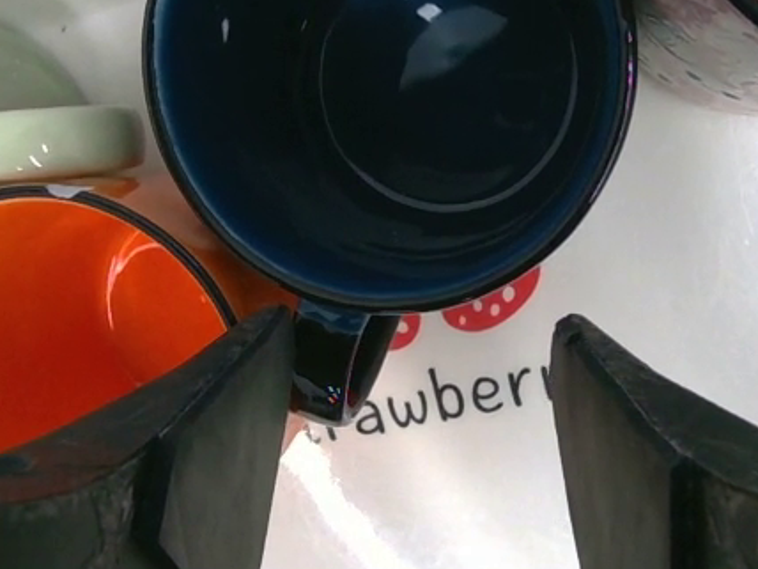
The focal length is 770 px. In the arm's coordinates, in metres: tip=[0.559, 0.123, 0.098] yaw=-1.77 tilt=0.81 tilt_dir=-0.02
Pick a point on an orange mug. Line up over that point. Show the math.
Orange mug: pixel (59, 289)
Going straight down, the gripper lands at: (472, 276)
Gap right in the picture ≈ -0.110 m
Gap up in the picture ≈ -0.002 m
Picture right, in the arm's axes = (cos(yaw), sin(yaw)) = (cos(-1.77), sin(-1.77)) = (-0.198, -0.980)
Picture up, in the arm's axes = (-sin(yaw), cos(yaw)) = (0.980, -0.198)
Move = gap right × picture right + gap up × picture up = -0.110 × (-0.198, -0.980) + (-0.002) × (0.980, -0.198) = (0.020, 0.108) m
Target = tip + move = (0.559, 0.123) + (0.020, 0.108) = (0.579, 0.231) m
Length of the move = √(0.020² + 0.108²) = 0.110 m
Lined up already (within 0.02 m)? 0.110 ≥ 0.02, so no
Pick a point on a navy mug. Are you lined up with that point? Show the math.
Navy mug: pixel (394, 18)
Going straight down, the gripper lands at: (472, 276)
Gap right in the picture ≈ -0.016 m
Gap up in the picture ≈ 0.069 m
Picture right, in the arm's axes = (cos(yaw), sin(yaw)) = (cos(-1.77), sin(-1.77)) = (-0.198, -0.980)
Picture up, in the arm's axes = (-sin(yaw), cos(yaw)) = (0.980, -0.198)
Move = gap right × picture right + gap up × picture up = -0.016 × (-0.198, -0.980) + 0.069 × (0.980, -0.198) = (0.071, 0.002) m
Target = tip + move = (0.559, 0.123) + (0.071, 0.002) = (0.630, 0.125) m
Length of the move = √(0.071² + 0.002²) = 0.071 m
Lined up (within 0.02 m)? 0.071 ≥ 0.02, so no
